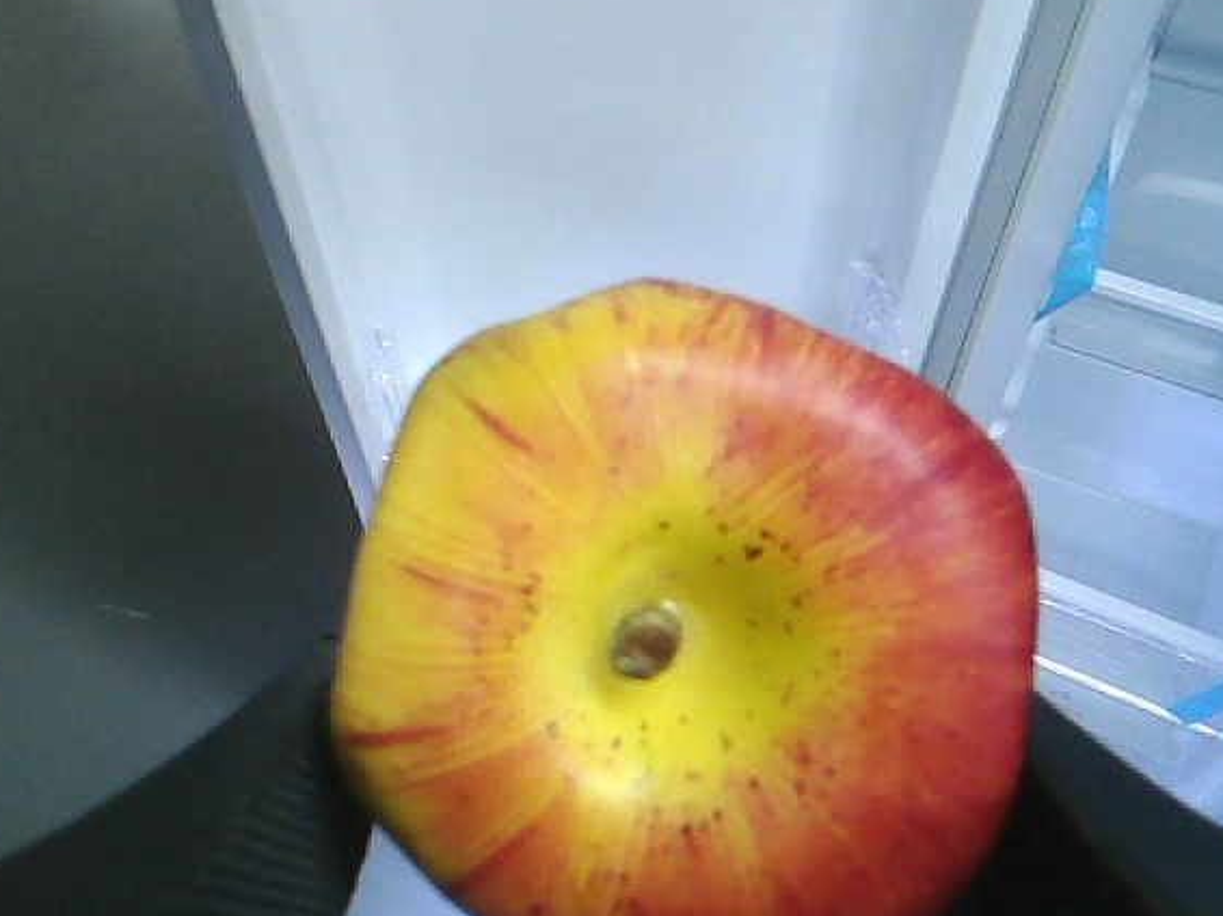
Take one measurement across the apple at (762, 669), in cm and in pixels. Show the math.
Real size ≈ 5.9 cm
Endpoints: (367, 538), (1021, 756)
Size in the image = √((1021 - 367)² + (756 - 538)²) = 689 px
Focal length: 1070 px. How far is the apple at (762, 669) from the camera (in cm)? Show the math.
Distance = focal length × real size / size in the image = 1070 × 5.9 / 689 = 9.2 cm
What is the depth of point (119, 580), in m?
1.306
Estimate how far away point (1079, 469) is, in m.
1.211
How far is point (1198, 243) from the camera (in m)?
1.002
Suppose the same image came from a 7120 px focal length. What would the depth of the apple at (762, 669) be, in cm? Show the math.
Distance = focal length × real size / size in the image = 7120 × 5.9 / 689 = 61.0 cm
